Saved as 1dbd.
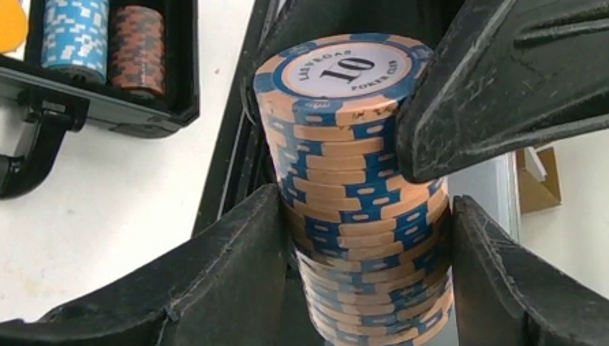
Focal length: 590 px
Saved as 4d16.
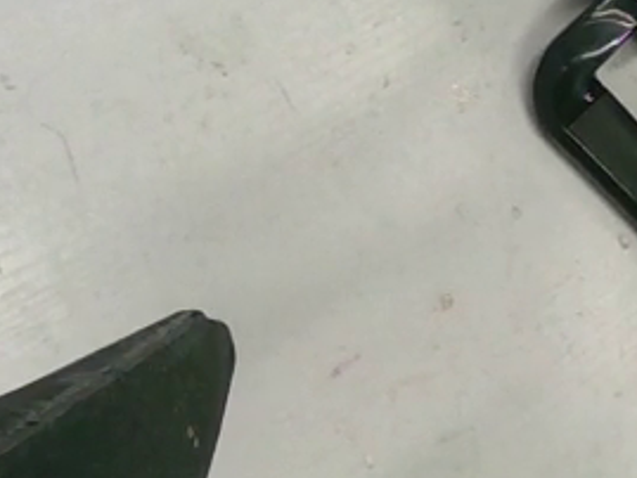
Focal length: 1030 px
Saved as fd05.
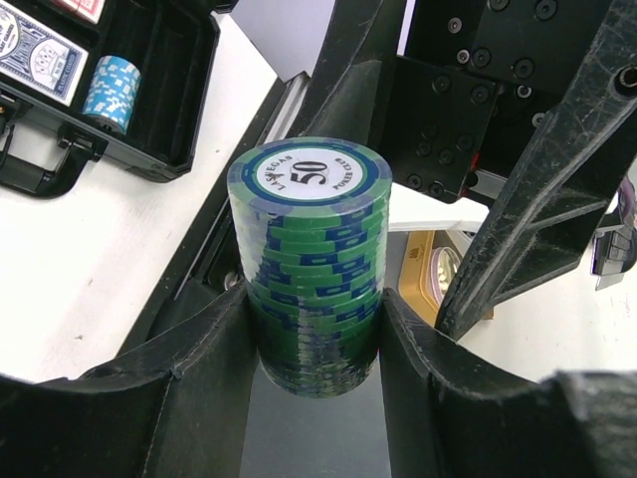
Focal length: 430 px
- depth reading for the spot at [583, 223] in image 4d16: 37.0 cm
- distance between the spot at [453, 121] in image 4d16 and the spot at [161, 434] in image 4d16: 24.4 cm
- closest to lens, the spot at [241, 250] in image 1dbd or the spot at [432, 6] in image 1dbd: The spot at [241, 250] in image 1dbd
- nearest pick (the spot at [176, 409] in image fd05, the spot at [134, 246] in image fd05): The spot at [176, 409] in image fd05
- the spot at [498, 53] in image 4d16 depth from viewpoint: 37.0 cm
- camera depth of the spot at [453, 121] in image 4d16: 36.0 cm
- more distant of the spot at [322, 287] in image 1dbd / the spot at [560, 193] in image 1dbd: The spot at [560, 193] in image 1dbd
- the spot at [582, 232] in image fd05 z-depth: 14.6 cm
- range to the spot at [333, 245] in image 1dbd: 12.9 cm
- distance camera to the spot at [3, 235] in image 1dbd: 38.6 cm
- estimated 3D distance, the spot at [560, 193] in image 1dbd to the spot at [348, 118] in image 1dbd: 238.3 cm
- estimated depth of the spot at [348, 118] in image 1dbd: 11.1 cm
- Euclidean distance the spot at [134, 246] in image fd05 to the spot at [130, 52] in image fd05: 20.6 cm
